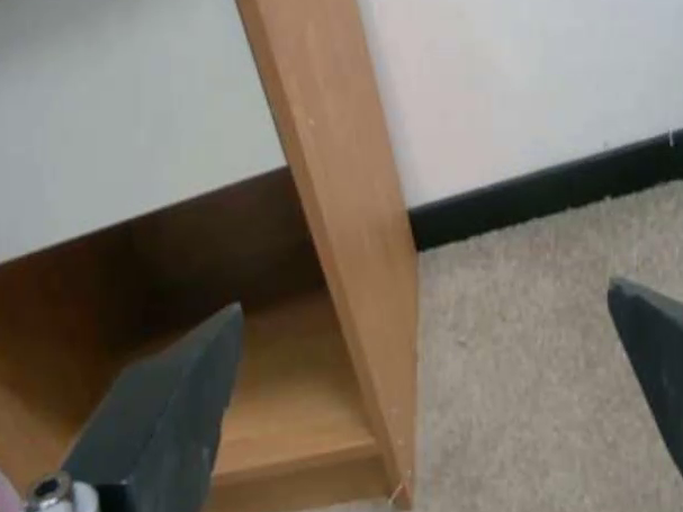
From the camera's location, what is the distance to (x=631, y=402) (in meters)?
0.50

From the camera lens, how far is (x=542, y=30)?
634 mm

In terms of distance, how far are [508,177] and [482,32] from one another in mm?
151

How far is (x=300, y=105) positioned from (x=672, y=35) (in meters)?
0.49

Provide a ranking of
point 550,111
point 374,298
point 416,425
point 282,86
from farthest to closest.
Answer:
point 550,111
point 416,425
point 374,298
point 282,86

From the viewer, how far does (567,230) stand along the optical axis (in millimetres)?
689

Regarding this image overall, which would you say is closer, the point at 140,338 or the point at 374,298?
the point at 374,298

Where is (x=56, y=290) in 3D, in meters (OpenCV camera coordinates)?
(-0.326, 0.031, 0.658)

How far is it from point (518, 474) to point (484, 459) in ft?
0.11

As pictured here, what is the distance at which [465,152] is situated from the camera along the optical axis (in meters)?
0.71

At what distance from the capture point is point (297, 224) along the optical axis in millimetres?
752

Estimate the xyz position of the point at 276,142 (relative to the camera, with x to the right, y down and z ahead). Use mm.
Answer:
(-43, -56, 371)

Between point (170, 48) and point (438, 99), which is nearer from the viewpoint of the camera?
point (170, 48)

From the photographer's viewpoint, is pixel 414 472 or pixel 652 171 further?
pixel 652 171

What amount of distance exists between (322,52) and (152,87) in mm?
143

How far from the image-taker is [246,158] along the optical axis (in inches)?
14.89

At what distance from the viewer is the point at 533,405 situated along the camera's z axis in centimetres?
53.4

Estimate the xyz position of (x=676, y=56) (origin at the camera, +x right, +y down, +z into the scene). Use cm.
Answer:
(40.0, -17.9, 62.6)

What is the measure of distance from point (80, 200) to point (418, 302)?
0.40 meters

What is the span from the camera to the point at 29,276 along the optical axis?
62.4cm

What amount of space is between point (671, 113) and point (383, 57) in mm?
363

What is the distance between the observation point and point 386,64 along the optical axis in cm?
67.2

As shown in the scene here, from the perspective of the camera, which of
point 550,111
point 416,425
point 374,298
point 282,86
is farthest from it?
point 550,111
